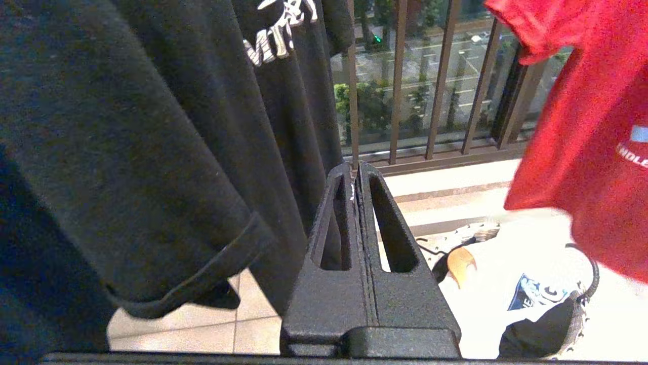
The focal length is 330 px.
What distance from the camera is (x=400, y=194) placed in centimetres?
113.7

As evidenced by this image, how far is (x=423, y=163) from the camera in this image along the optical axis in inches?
44.94

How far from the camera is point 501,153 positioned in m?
1.125

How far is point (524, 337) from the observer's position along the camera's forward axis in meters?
0.737

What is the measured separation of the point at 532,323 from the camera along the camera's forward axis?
751mm

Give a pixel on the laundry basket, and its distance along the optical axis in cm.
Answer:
(571, 314), 75.3 cm

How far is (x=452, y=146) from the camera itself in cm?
115.7
